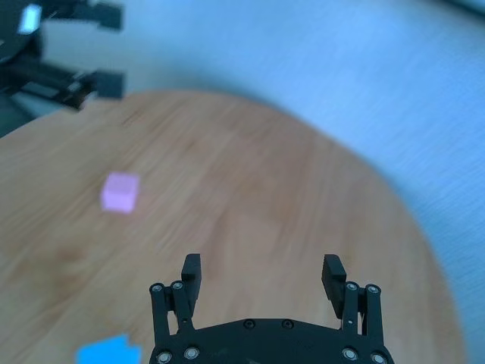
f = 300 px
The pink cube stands 3.1 cm high.
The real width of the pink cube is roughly 3.7 cm.
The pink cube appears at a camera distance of 32.2 cm.
